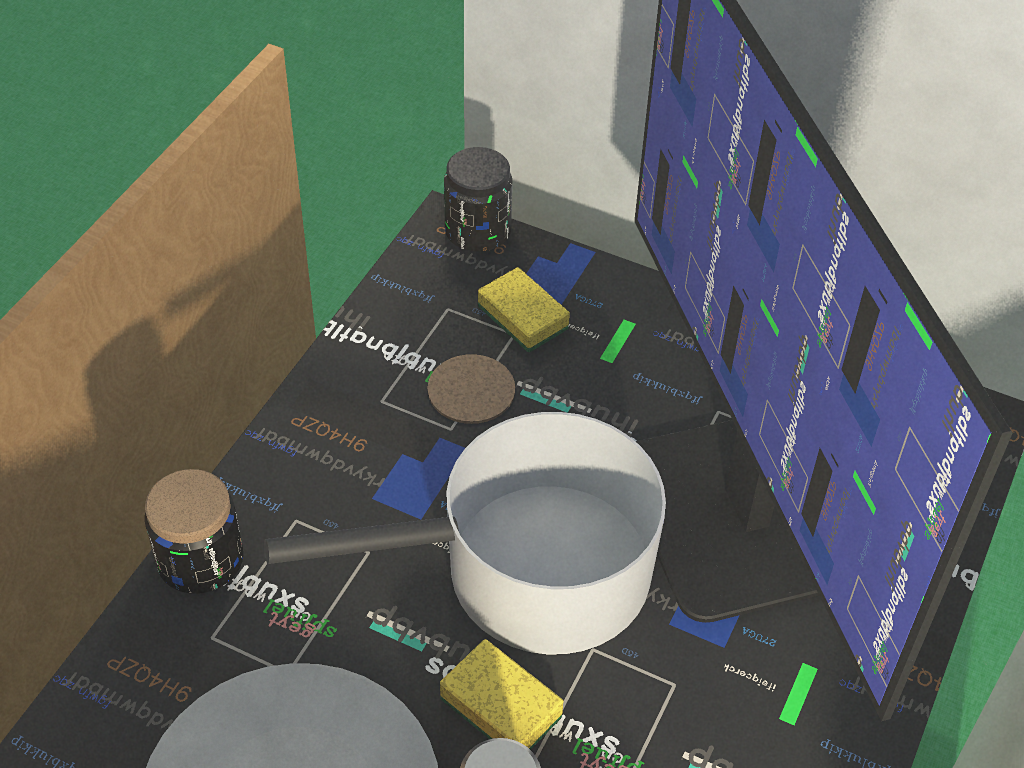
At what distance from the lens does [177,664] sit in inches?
56.16

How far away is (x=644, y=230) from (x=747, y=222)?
29.2 centimetres

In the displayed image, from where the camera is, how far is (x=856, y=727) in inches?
55.08

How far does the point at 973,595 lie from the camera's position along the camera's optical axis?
2.530 metres

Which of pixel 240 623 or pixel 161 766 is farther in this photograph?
pixel 240 623

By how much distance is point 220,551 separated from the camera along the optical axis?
1437 mm

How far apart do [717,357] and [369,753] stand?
0.484m

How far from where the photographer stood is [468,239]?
1.760 metres

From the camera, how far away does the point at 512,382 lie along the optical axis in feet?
5.411

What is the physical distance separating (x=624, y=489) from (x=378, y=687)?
12.19 inches

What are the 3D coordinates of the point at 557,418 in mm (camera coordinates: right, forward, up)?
(43, 1483, -33)

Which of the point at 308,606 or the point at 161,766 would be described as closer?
the point at 161,766

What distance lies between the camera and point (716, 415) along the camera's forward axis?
1631 millimetres

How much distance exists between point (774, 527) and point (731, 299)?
0.260 m

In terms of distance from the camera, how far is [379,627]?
145.6 cm

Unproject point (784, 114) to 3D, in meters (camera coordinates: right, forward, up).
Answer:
(0.210, 1.200, 0.208)

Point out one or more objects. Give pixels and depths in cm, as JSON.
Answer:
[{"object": "coaster", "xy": [471, 389], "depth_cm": 164.2}, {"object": "pot", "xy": [535, 531], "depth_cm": 152.6}]

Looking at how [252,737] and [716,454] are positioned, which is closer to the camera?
[252,737]
